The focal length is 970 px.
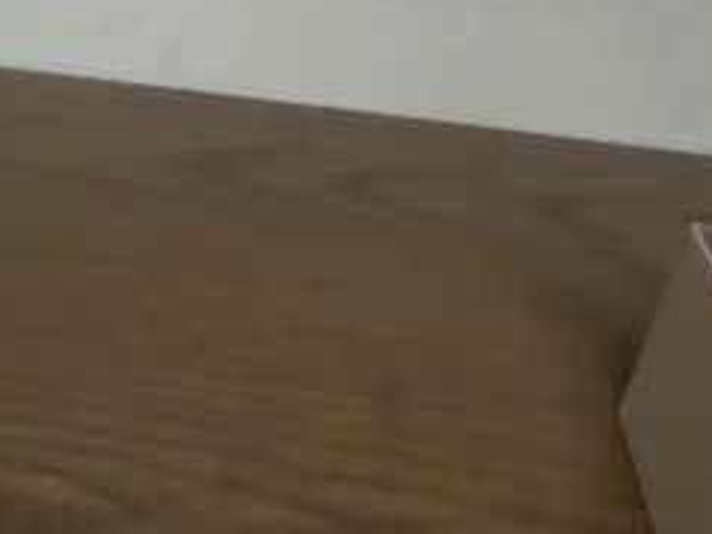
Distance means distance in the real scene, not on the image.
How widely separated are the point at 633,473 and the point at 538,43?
12.57 inches

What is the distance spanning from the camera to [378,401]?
38.4 centimetres

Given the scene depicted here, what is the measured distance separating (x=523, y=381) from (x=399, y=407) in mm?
61

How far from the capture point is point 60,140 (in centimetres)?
52.5

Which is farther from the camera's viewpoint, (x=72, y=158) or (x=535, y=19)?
(x=535, y=19)

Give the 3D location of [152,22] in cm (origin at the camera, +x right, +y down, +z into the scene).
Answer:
(-12.5, -15.0, 58.4)

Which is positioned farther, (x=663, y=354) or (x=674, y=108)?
(x=674, y=108)

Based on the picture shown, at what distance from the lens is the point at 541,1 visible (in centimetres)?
58.8

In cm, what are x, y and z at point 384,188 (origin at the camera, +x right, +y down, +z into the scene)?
(1.5, -4.4, 53.7)

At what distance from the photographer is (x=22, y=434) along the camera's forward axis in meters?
0.34

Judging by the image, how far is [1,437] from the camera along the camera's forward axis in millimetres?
335

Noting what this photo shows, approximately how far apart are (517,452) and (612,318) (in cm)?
11.8

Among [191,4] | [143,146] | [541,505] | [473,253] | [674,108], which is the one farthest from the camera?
[674,108]

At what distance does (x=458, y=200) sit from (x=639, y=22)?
0.575ft

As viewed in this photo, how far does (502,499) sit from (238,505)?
95mm

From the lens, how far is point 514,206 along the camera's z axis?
0.54 meters

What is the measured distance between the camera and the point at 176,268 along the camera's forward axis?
0.44m

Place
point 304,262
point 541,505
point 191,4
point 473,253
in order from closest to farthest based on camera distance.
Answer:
point 541,505 < point 304,262 < point 473,253 < point 191,4

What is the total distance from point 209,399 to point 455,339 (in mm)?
117

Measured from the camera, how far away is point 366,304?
441 millimetres

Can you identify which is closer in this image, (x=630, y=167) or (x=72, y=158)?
(x=72, y=158)

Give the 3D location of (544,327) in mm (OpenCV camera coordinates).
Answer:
(86, 28, 448)

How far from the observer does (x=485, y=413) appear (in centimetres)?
38.9
